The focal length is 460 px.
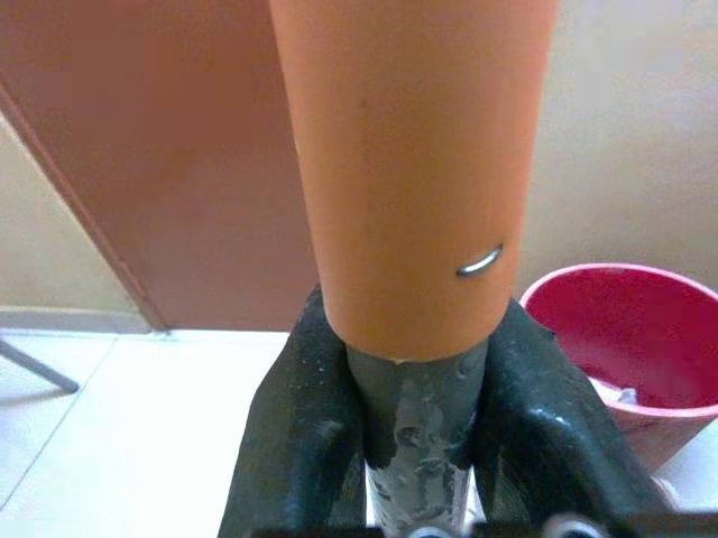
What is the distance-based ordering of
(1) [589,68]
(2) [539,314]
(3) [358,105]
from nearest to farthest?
(3) [358,105]
(1) [589,68]
(2) [539,314]

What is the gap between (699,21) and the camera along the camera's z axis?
535 millimetres

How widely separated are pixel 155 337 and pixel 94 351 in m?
0.149

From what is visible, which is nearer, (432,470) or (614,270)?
(432,470)

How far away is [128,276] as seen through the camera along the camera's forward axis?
3.317 feet

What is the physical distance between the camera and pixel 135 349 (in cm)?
111.3

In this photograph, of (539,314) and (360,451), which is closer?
(360,451)

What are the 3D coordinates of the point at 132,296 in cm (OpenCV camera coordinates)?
(-52.8, 6.2, 104.6)

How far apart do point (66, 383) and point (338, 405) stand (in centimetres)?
121.1

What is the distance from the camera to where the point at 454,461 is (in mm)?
72

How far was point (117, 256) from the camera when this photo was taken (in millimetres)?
975

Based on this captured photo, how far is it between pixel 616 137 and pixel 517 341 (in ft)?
2.287

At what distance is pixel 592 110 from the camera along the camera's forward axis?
2.036 feet

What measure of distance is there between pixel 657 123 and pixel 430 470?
2.340ft

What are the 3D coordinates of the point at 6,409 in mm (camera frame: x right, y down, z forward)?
(-808, 318, 1030)

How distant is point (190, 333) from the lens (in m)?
1.129

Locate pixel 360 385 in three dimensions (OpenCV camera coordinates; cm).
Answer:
(0.0, 1.7, 6.5)

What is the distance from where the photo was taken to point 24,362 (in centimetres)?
95.3

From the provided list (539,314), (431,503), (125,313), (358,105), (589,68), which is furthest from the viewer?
(125,313)

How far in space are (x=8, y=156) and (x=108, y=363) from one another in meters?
0.503

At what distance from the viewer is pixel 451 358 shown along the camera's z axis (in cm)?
5.9

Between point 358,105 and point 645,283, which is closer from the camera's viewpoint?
point 358,105

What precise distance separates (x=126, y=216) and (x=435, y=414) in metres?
0.974
